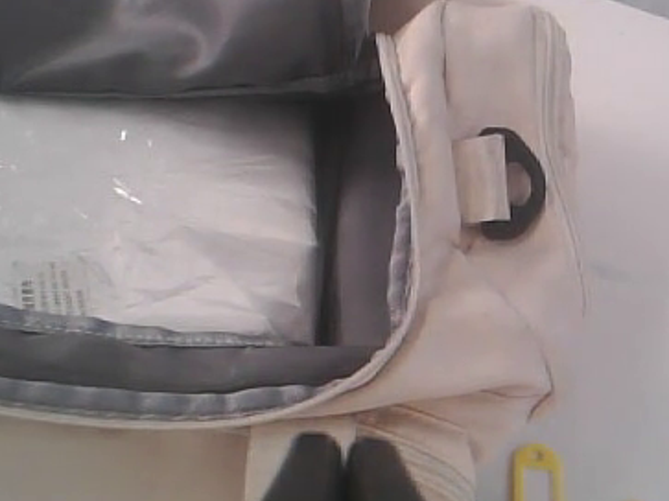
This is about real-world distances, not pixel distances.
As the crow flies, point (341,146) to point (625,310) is 0.175 m.
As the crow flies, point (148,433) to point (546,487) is 0.192 m.
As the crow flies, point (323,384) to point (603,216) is 0.273 m.
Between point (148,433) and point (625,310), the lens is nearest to point (148,433).
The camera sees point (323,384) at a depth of 0.307 m.
